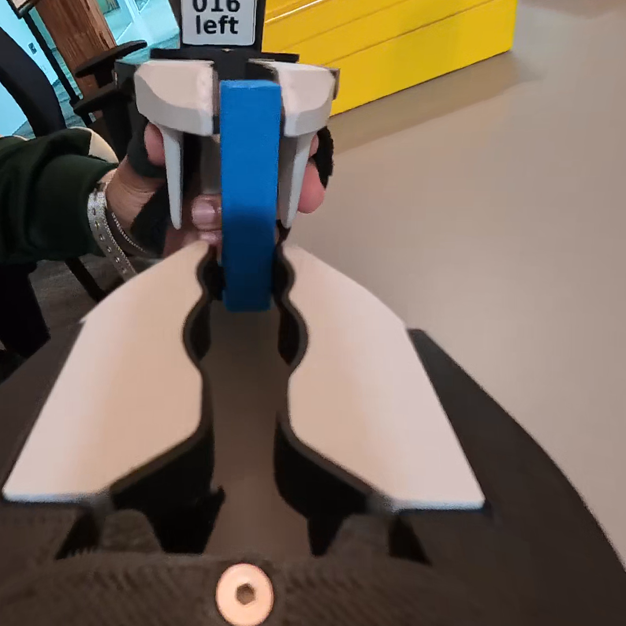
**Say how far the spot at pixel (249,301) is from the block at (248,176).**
1.5 inches.

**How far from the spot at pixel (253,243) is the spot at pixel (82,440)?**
2.8 inches.

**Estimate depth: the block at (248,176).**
4.5 inches.

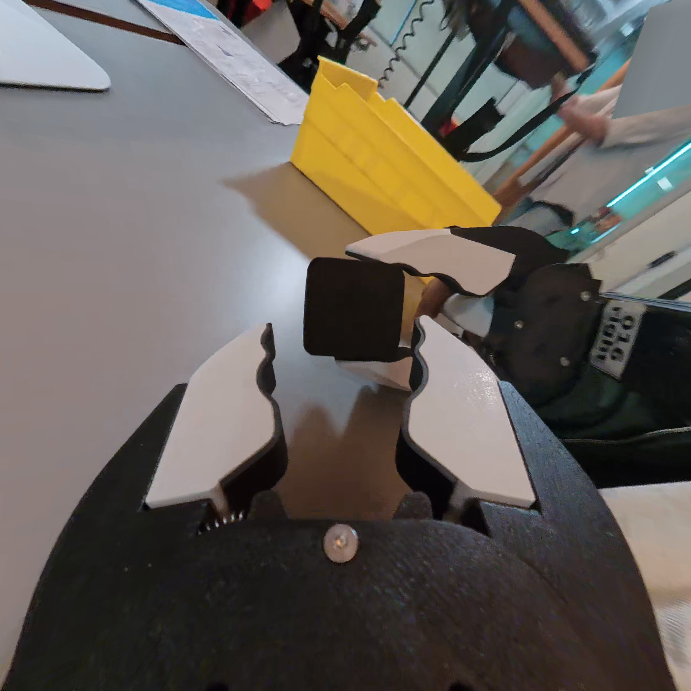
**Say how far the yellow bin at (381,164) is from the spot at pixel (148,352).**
11.8 inches.

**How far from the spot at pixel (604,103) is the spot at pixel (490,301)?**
85.6 inches.

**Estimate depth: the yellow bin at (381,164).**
12.5 inches.

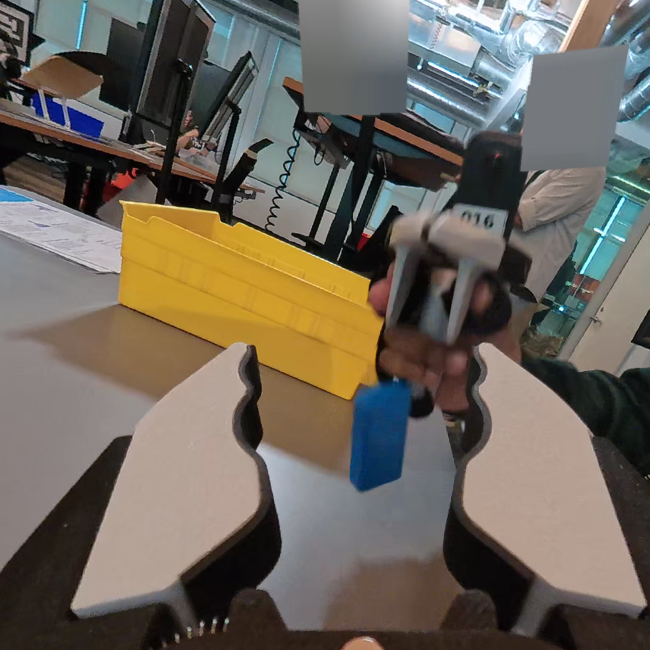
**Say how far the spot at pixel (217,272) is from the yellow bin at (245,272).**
1.1 inches.

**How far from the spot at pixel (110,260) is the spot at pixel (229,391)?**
22.5 inches.

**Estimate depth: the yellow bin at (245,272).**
17.0 inches.

